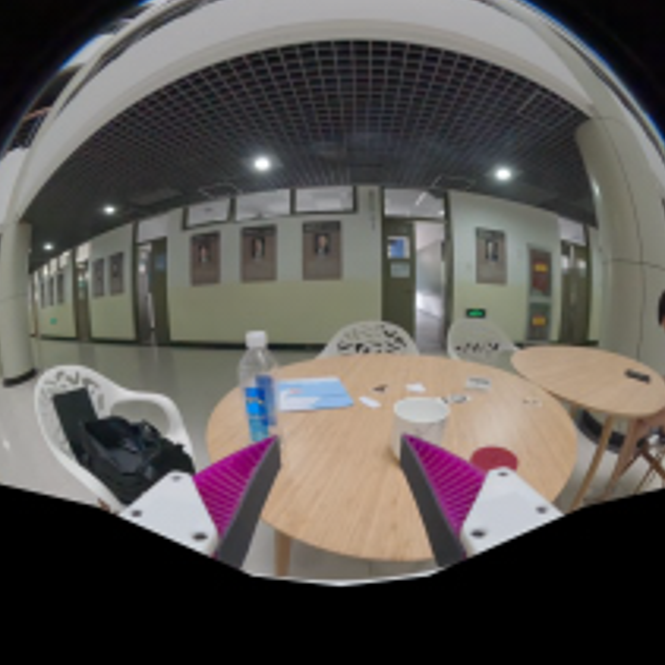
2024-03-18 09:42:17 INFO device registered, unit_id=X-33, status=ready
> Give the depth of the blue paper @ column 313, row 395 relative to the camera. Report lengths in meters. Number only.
0.71
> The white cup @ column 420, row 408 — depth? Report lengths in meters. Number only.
0.42
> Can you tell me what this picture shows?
A gripper with two magenta-ribbed fingers faces a round wooden table holding a bottle, a cup and papers, in a hallway with portraits on the walls.
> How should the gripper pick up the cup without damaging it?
Gently, by its sides, keeping it upright
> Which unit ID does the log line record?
X-33
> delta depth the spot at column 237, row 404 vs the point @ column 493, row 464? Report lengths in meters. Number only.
0.29
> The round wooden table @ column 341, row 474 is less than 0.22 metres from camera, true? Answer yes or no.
no
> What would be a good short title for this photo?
Gripper at a Hallway Table
